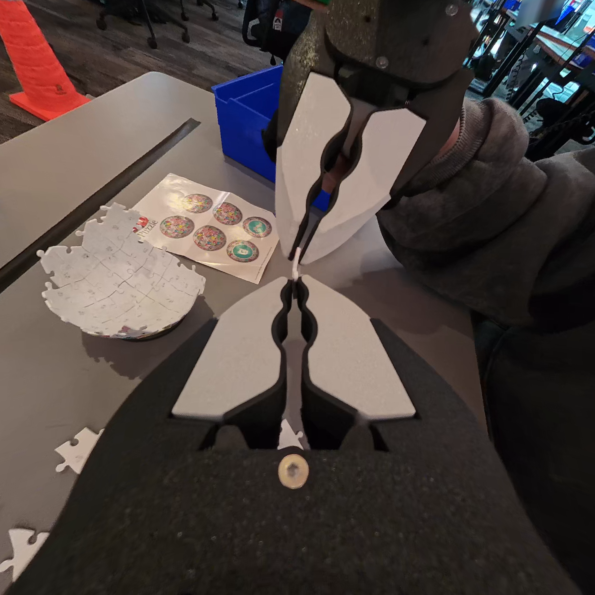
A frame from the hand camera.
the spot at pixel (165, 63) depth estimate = 77.7 inches.
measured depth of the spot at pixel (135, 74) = 70.1 inches.
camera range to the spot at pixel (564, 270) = 11.3 inches.
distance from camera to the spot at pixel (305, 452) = 2.0 inches.
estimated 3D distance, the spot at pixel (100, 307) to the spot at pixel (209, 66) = 109.3 inches.
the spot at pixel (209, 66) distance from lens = 83.8 inches.
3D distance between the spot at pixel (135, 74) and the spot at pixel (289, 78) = 98.4 inches.
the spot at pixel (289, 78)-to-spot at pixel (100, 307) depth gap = 5.3 inches.
